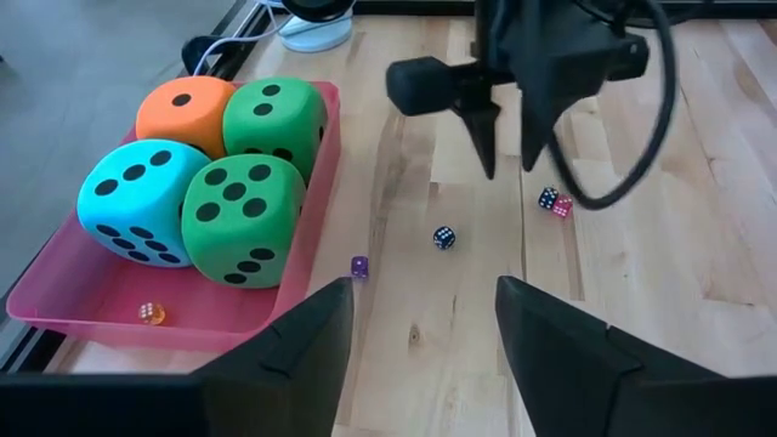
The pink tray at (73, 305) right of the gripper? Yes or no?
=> No
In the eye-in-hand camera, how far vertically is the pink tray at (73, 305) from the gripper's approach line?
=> Down by 11.2 cm
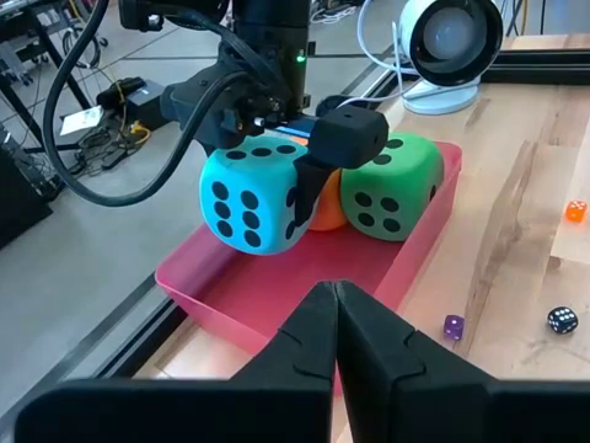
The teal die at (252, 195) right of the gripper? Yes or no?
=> No
